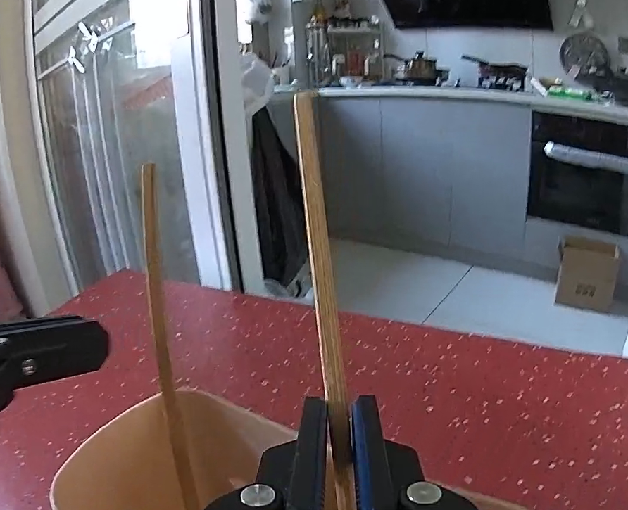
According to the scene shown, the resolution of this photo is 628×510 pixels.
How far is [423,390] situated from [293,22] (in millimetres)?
2269

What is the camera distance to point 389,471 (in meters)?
0.086

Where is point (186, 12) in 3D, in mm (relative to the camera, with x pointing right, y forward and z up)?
(-159, 460, 304)

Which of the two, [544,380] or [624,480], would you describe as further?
[544,380]

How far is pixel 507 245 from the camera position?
5.607 feet

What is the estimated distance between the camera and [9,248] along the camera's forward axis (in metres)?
1.209

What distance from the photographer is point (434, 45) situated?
2031 millimetres

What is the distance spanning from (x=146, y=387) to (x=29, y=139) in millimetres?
884

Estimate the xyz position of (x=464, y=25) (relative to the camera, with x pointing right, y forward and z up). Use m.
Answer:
(0.735, 1.883, 1.184)

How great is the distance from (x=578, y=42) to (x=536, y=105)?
600 millimetres

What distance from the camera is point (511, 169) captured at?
159.1 cm

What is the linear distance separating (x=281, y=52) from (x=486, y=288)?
5.345ft

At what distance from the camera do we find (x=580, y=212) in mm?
1465

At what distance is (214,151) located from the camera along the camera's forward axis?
20.66 inches

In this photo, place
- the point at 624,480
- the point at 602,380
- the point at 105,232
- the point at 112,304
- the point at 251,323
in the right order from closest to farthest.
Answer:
the point at 624,480
the point at 602,380
the point at 251,323
the point at 112,304
the point at 105,232

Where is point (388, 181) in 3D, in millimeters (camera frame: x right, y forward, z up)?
(339, 1952, 339)

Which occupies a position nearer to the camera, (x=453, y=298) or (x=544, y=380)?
(x=544, y=380)

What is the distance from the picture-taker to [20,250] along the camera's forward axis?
1.100 meters

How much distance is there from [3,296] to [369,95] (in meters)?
1.680

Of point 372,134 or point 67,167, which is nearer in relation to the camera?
point 67,167

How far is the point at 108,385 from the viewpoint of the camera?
37.0cm

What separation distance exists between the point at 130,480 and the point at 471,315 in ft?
4.877

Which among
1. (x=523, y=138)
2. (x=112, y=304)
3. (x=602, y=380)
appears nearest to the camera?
(x=602, y=380)
